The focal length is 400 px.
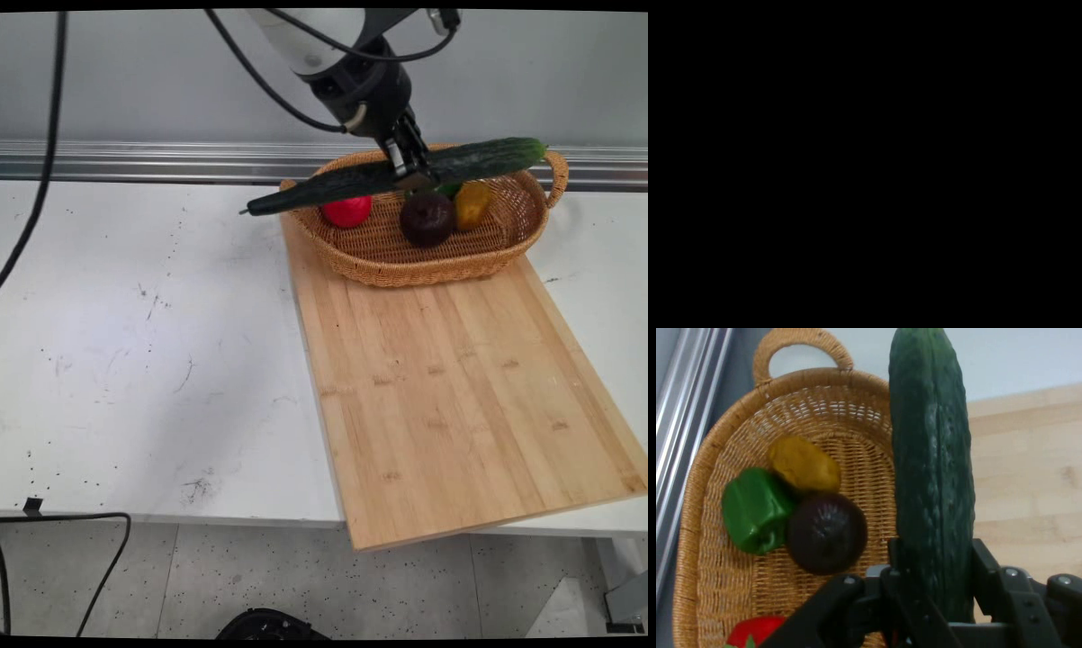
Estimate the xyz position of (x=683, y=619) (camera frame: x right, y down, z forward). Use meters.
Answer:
(-0.178, 0.127, 0.390)

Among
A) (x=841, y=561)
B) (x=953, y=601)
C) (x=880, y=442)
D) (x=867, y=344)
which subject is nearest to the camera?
(x=953, y=601)

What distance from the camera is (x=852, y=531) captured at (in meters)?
0.38

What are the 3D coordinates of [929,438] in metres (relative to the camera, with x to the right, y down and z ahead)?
(0.022, -0.018, 0.151)

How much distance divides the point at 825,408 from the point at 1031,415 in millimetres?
229

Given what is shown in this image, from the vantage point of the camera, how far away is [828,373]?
0.43 m

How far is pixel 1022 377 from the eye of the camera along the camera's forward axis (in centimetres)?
45.7

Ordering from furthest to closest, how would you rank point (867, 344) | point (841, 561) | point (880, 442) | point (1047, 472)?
point (867, 344), point (880, 442), point (1047, 472), point (841, 561)

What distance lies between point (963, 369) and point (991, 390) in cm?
4.3

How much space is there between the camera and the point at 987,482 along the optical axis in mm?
427

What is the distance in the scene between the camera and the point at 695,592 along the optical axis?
1.351 ft

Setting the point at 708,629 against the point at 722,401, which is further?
the point at 722,401

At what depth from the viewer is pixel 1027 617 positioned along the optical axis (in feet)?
0.34

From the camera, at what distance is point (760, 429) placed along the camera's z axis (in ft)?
1.54

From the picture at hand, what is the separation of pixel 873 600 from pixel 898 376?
0.09 meters

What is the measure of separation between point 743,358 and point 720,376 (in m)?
0.04

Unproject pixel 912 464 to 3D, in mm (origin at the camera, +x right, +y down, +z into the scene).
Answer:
(16, -9, 154)

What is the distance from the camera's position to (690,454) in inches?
18.92

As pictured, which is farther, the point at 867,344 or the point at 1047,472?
the point at 867,344

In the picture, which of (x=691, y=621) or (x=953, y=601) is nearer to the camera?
(x=953, y=601)

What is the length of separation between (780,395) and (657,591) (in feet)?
0.82

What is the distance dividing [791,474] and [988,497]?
20.6 centimetres

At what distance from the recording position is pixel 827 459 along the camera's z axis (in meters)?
0.42
